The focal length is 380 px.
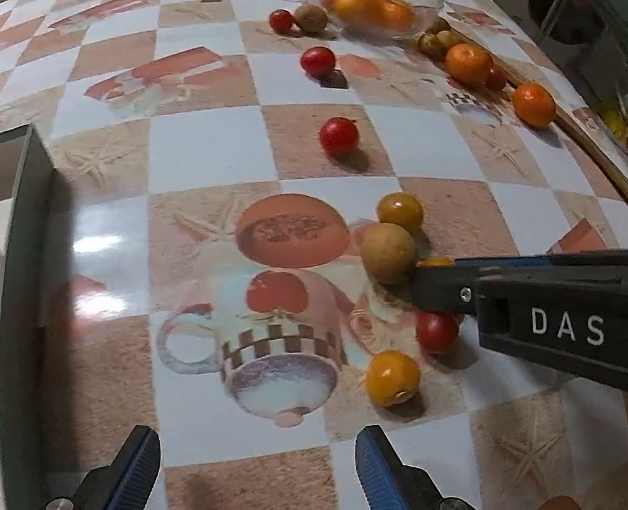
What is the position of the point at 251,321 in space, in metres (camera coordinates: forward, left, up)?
(0.154, 0.026, -0.027)

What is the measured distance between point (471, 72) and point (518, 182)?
10.2 centimetres

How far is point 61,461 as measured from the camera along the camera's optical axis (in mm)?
110

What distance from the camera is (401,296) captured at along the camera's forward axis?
0.565 ft

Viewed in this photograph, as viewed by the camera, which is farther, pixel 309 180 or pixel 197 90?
pixel 197 90

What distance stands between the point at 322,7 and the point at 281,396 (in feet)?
0.99

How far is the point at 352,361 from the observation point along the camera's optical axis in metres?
0.15

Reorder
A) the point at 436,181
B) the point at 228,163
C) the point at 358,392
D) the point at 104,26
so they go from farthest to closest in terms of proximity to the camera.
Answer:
1. the point at 104,26
2. the point at 436,181
3. the point at 228,163
4. the point at 358,392

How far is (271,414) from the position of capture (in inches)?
5.38

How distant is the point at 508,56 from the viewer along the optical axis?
0.35m

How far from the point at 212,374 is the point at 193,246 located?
0.195 feet

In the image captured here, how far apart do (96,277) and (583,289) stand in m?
0.17

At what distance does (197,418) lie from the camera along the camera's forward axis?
0.13 meters

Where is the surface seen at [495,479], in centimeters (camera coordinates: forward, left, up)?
(13.7, -8.7, -9.5)

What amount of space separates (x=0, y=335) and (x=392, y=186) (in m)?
0.20

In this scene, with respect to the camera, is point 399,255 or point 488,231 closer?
point 399,255

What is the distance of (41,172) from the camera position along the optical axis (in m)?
0.16

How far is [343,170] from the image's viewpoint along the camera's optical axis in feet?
0.67

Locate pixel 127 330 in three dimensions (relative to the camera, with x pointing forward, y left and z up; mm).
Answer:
(142, 77, -29)

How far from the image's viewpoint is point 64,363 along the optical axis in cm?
13.0

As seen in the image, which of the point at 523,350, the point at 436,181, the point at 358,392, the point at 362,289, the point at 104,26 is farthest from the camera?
the point at 104,26

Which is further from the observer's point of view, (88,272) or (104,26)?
(104,26)
